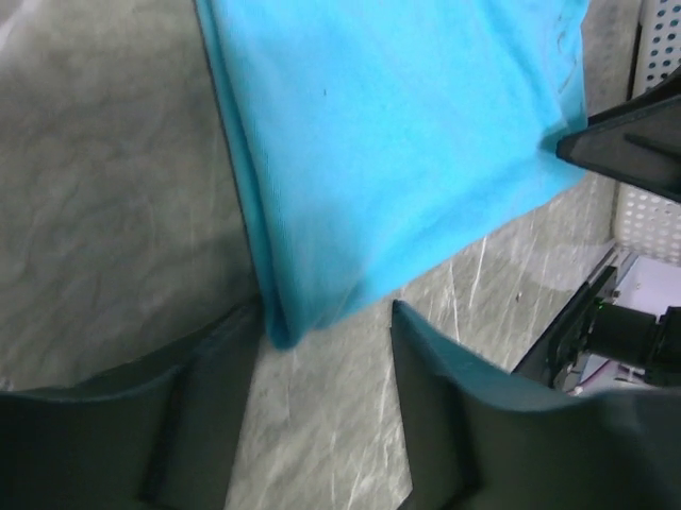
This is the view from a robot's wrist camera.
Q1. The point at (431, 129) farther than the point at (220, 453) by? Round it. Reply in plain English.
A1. Something like 3 in.

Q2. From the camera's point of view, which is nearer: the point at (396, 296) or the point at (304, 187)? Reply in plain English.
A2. The point at (304, 187) is closer.

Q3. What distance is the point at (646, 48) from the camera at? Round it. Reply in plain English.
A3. 16 in.

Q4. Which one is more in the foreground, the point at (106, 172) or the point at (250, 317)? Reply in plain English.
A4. Pretty sure it's the point at (106, 172).

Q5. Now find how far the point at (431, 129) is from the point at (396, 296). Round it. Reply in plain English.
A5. Somewhere around 3 in.

